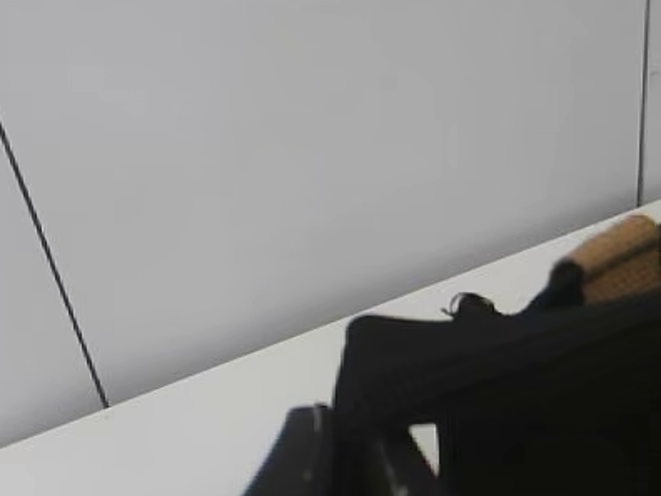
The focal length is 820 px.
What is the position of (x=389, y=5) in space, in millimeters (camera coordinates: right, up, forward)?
(33, 135, 460)

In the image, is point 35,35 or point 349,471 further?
point 35,35

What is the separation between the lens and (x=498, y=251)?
0.576m

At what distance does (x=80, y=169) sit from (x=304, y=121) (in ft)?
0.417

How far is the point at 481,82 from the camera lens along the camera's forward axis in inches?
19.95

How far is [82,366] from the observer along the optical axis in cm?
48.7

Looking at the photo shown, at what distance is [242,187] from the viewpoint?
47.8 centimetres

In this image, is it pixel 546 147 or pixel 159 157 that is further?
pixel 546 147

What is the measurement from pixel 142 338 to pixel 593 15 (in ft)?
1.120

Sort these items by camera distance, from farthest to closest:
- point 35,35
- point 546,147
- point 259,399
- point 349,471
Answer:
point 546,147
point 259,399
point 35,35
point 349,471

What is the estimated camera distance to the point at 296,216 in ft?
1.642

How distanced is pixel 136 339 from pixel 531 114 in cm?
28.7

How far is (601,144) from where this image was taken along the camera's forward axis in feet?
1.857

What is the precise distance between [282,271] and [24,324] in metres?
0.154

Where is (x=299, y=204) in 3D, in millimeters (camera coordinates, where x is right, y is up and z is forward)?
(-19, 26, 498)

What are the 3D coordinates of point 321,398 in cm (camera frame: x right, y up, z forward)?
(-0.5, -8.3, 45.5)

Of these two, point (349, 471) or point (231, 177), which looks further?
point (231, 177)

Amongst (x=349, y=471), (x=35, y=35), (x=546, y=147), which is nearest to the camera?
(x=349, y=471)

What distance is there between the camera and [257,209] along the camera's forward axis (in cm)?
48.8

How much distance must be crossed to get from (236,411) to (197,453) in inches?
1.36

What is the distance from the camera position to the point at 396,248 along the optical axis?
0.540m

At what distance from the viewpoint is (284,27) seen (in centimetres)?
44.3

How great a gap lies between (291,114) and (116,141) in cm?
9.9
